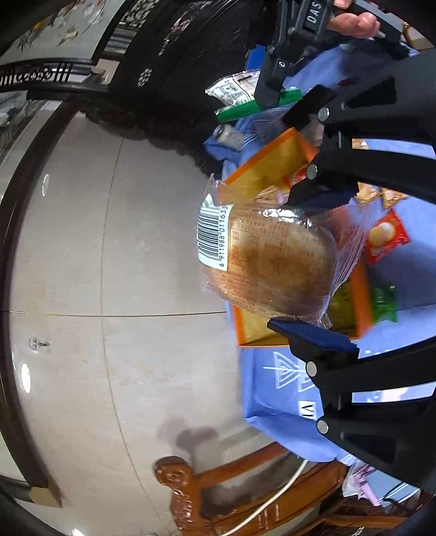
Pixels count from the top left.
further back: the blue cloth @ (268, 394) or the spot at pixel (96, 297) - the blue cloth @ (268, 394)
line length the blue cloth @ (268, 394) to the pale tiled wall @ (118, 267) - 43.9 centimetres
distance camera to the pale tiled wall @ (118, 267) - 38.6 centimetres
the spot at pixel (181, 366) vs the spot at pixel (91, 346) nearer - the spot at pixel (91, 346)
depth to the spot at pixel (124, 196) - 43.7 centimetres
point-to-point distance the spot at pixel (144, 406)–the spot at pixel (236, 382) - 24.1 centimetres
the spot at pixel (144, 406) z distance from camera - 32.6 centimetres
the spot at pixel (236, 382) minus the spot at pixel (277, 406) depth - 8.3 centimetres
